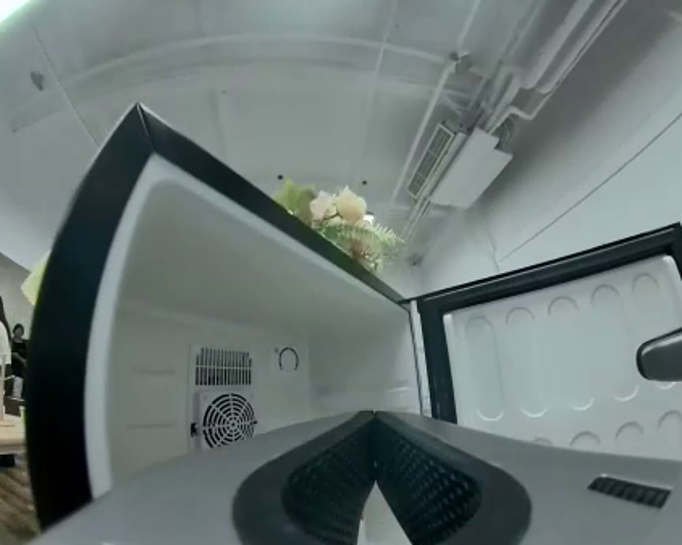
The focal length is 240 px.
Quick one: depth of the spot at 401,207 (cm)?
approx. 341 cm
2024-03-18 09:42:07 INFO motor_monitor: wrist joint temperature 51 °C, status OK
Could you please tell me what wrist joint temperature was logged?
The logged wrist joint temperature was 51 °C.
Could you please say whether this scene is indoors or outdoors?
Indoors, under a ceiling with pipes.
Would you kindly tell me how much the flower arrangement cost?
Sorry, the photo can't show that.
How much distance separates the camera from the round fan grille located at 227,418 (cm)?
approx. 28 cm
What is the distance between the camera and the spot at 548,149 (cm)?
approx. 164 cm
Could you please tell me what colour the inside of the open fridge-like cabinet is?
The inside of the cabinet is white.
